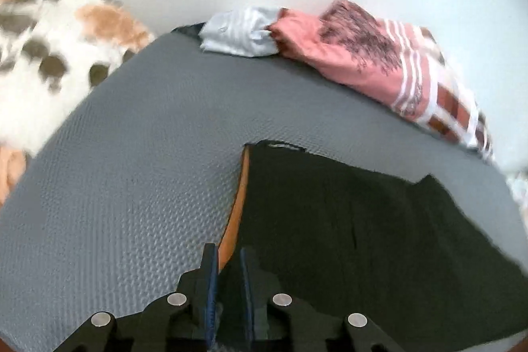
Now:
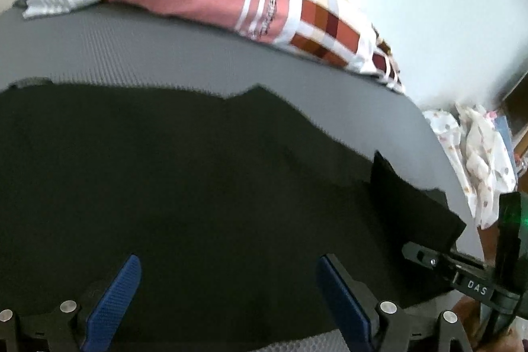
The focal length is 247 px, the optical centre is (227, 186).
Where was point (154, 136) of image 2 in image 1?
[385, 200]
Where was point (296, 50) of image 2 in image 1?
[429, 128]
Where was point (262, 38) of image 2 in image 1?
[408, 116]
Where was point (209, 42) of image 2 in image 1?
[377, 117]
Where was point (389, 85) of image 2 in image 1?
[484, 156]
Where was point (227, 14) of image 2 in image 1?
[389, 93]
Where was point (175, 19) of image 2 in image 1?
[345, 88]
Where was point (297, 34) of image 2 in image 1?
[433, 116]
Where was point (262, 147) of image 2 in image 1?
[433, 214]
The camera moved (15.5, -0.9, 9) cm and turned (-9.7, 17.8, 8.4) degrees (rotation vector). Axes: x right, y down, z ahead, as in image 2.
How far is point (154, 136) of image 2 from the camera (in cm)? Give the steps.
Same point in image 1: (385, 200)
Lens distortion: too large to triangulate
Estimated depth ≈ 19.2 cm
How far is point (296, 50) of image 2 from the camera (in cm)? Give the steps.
Same point in image 1: (429, 128)
Lens distortion: too large to triangulate
Estimated depth ≈ 39.3 cm
